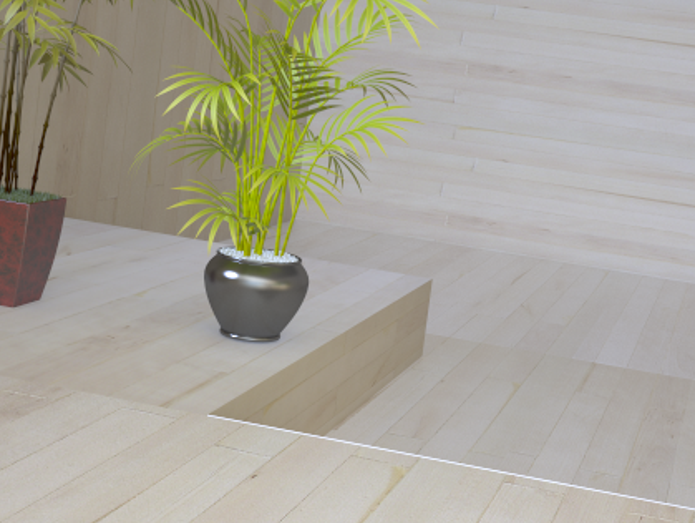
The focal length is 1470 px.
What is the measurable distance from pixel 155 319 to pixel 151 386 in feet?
2.16

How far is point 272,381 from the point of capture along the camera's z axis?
3325 mm

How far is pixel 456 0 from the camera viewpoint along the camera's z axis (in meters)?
7.59

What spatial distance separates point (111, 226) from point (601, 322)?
6.76ft

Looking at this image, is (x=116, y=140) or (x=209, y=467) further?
(x=116, y=140)

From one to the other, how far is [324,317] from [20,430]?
145 centimetres

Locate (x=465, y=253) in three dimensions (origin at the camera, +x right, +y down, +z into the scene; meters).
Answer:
(0.60, -0.04, 7.48)

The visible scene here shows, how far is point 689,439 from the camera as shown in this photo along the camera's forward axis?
4.27 meters

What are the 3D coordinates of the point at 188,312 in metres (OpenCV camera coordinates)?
(-0.41, 0.13, 3.88)

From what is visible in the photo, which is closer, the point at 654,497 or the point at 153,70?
the point at 654,497

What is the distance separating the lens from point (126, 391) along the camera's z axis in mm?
3038

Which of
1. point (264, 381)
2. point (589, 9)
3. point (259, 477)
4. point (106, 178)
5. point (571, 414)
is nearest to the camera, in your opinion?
point (259, 477)

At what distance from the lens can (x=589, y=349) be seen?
213 inches

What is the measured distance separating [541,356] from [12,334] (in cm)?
230

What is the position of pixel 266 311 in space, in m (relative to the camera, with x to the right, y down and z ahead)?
(-0.19, 0.12, 3.55)

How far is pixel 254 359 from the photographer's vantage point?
11.3 feet

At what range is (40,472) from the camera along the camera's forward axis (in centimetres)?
247

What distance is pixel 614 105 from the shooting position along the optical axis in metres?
7.43

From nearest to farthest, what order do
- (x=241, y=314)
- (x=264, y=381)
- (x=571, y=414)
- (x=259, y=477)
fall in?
(x=259, y=477) < (x=264, y=381) < (x=241, y=314) < (x=571, y=414)

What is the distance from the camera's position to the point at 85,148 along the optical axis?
534 cm

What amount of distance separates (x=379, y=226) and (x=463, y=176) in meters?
0.53

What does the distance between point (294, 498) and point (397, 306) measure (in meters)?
1.99

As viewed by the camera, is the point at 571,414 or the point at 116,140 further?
the point at 116,140
